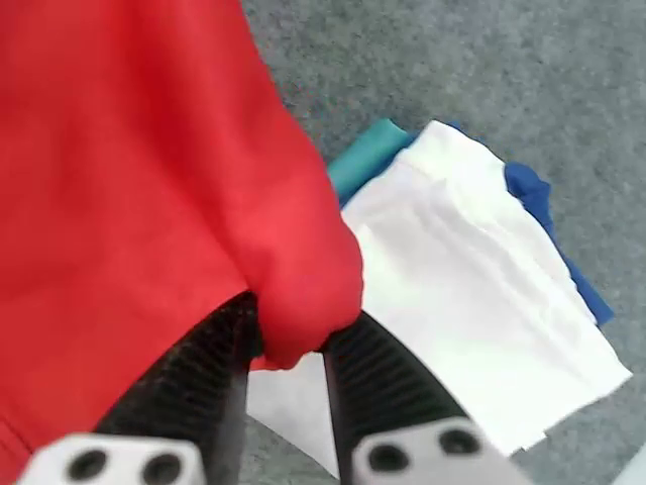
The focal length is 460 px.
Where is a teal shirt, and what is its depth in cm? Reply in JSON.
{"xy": [366, 154], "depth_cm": 23.0}
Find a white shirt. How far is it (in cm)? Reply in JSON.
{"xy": [475, 304], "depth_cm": 23.0}
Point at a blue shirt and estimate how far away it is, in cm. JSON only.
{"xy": [530, 187], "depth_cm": 23.6}
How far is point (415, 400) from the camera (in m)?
0.090
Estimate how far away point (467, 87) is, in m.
0.251
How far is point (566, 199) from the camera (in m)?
0.290
